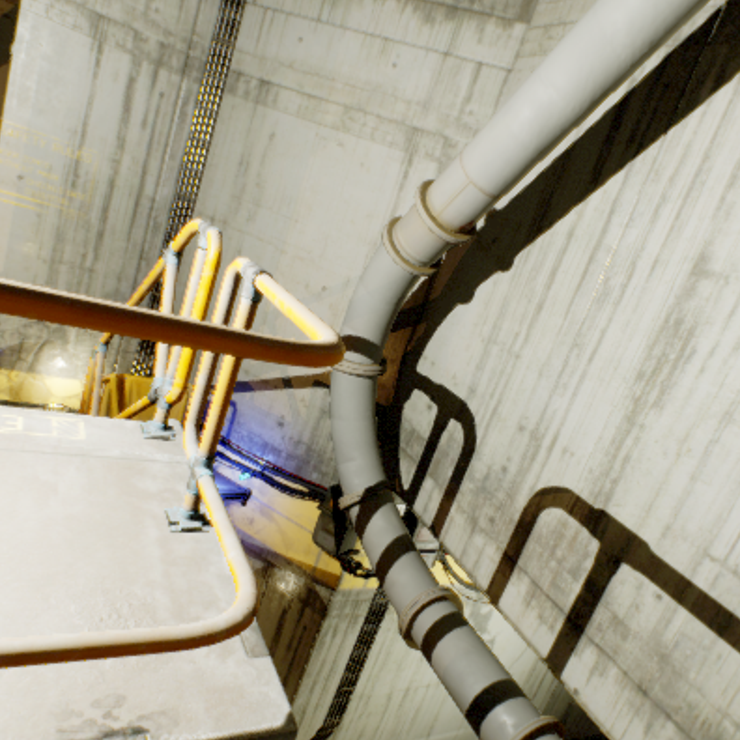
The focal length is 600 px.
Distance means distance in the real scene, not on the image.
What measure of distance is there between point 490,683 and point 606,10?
15.9 ft

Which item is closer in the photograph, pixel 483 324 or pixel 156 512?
pixel 156 512

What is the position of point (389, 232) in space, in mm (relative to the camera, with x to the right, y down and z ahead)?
(196, -1251, 5531)

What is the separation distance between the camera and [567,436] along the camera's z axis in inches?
196

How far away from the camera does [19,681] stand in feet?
6.36

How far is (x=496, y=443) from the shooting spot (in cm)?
570

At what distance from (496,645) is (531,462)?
633 centimetres

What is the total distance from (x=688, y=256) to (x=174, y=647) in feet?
13.8

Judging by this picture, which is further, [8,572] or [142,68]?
[142,68]

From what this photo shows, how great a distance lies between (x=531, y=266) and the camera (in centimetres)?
570

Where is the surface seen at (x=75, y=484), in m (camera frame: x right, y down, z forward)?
(-1.46, 0.58, 3.05)

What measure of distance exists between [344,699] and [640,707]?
234 inches

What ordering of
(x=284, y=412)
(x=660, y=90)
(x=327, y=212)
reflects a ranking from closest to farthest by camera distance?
(x=660, y=90) < (x=327, y=212) < (x=284, y=412)

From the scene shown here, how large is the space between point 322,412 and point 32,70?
532cm

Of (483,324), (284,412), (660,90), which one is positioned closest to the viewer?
(660,90)

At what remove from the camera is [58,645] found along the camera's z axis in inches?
67.6

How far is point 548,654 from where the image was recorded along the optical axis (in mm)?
4760

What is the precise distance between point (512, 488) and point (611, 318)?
1.76 meters

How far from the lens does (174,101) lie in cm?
820

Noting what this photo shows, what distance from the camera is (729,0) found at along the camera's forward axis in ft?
14.5

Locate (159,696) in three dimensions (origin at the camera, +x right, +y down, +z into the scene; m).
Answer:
(-0.71, 1.11, 2.04)

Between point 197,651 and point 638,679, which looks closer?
point 197,651

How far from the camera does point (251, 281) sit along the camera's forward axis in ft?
8.72
